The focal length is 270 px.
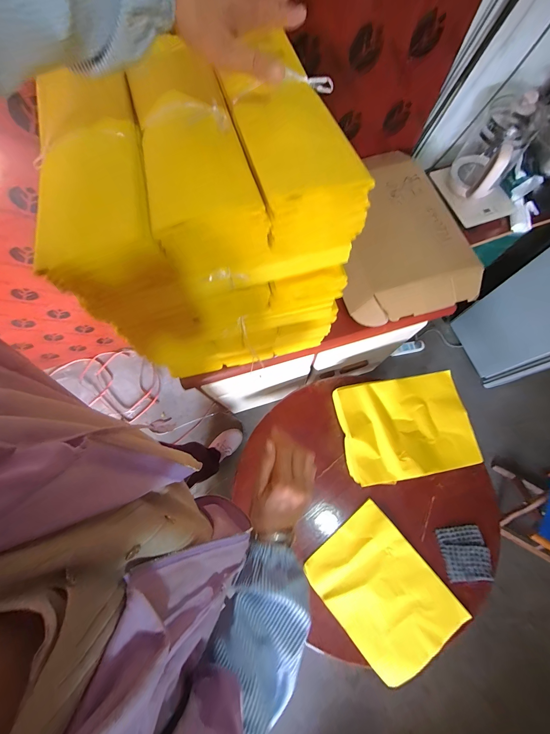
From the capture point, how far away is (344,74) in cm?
58.4

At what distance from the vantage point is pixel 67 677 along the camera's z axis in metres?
0.147

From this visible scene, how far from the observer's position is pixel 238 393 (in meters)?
0.916

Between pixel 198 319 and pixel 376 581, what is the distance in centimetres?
82.1

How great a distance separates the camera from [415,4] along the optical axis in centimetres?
51.0

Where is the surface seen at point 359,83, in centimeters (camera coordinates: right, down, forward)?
(19.0, -63.8, 60.9)

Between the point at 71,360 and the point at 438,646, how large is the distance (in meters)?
1.771

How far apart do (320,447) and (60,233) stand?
0.761m

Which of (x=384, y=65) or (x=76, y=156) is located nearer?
(x=76, y=156)

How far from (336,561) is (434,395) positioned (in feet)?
1.777

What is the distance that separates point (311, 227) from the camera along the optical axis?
0.316 metres

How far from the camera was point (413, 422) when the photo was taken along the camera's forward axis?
2.570ft

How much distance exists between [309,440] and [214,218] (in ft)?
2.280

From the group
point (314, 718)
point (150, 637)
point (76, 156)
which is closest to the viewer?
point (150, 637)

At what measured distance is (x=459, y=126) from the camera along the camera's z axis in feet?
2.799

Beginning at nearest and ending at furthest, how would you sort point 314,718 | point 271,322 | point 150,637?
point 150,637
point 271,322
point 314,718

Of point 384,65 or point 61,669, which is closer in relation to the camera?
point 61,669

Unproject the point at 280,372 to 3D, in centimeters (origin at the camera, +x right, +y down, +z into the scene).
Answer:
(1.8, 1.7, 84.2)

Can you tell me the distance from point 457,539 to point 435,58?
1.179m

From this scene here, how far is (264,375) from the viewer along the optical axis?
2.720 feet

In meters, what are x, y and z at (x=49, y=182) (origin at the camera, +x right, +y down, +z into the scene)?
(-0.259, -0.212, 0.310)

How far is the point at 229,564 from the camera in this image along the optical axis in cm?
26.8

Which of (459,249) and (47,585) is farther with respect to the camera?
(459,249)
